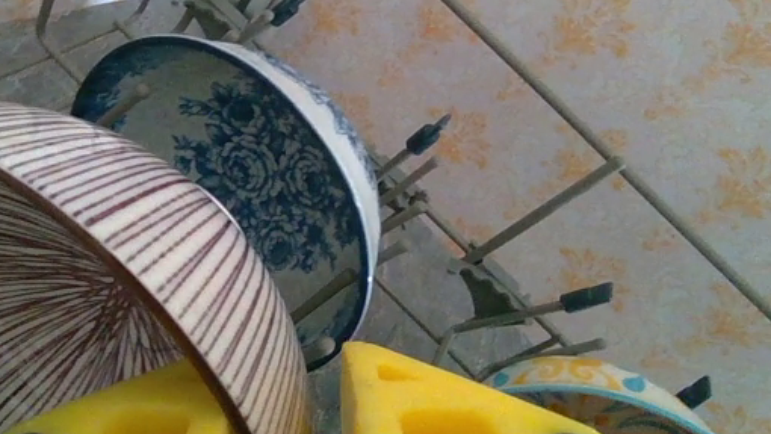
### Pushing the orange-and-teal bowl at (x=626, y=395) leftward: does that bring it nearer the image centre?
yes

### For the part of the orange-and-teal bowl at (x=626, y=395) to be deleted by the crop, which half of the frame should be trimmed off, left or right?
right

